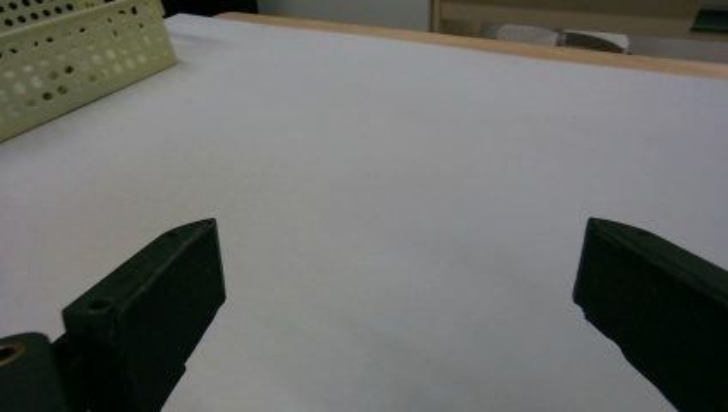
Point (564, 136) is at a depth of 0.28 m.
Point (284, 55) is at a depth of 0.45 m.
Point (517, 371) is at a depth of 0.15 m.
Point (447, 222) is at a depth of 0.22 m.
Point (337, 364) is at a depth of 0.16 m.
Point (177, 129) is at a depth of 0.34 m.
